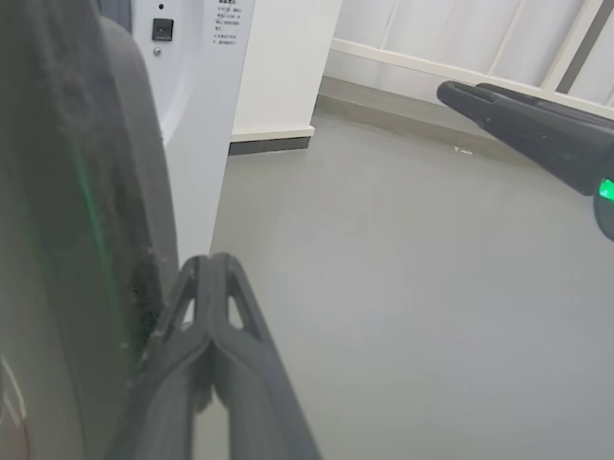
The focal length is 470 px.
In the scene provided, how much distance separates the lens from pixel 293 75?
1.335 metres

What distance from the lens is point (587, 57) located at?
168.4 centimetres

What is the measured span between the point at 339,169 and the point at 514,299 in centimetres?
60.3

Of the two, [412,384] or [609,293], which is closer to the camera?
[412,384]

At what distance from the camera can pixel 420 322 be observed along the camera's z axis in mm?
953

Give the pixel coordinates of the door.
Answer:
[37, 146]

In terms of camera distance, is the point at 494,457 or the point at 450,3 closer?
the point at 494,457

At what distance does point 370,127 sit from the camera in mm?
1830

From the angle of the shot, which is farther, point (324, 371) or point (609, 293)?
point (609, 293)

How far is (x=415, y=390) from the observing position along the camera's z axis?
0.802 meters

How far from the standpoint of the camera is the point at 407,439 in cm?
71.6

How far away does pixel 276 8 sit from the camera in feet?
3.894

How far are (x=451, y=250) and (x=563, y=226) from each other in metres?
0.490

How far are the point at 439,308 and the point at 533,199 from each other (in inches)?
30.85

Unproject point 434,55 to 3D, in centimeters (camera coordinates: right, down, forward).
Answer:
(48.7, -68.1, 190.6)

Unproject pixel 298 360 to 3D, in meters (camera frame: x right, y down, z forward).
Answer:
(-0.016, 0.220, 0.785)

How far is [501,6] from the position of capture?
67.75 inches

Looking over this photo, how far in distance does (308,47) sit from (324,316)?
79.4 centimetres
